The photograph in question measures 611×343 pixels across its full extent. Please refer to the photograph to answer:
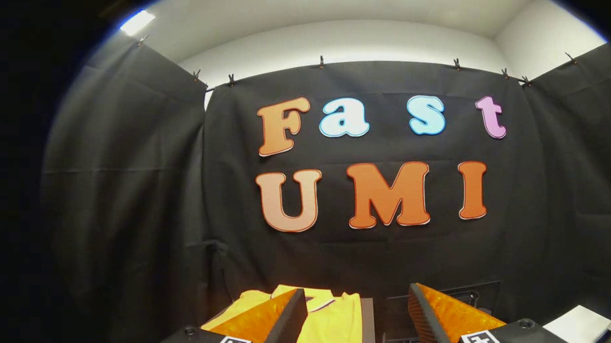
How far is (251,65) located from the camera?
122.7 cm

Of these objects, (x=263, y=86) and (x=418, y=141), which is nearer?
(x=418, y=141)

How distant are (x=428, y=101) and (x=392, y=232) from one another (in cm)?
78.0

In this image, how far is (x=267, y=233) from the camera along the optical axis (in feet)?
3.31

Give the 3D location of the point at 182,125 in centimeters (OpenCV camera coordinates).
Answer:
(-66.5, -29.2, 97.3)

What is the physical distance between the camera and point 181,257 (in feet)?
2.59

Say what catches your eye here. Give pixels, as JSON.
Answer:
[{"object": "yellow shirt", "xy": [331, 334]}, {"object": "white sheet", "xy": [581, 327]}]

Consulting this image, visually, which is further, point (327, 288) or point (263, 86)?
point (263, 86)

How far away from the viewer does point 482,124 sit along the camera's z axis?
81.9cm

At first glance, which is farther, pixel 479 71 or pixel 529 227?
pixel 479 71

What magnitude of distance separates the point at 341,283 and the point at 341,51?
1486mm

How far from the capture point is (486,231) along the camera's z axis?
72.2 cm

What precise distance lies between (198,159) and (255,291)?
818 millimetres

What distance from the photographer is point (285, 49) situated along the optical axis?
1195 millimetres

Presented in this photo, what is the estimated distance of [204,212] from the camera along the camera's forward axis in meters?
1.01

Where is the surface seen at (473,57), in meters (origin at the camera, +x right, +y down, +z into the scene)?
(1.055, -0.997, 0.934)

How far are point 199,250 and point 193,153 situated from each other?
55.6 centimetres

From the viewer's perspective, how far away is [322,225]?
934 millimetres
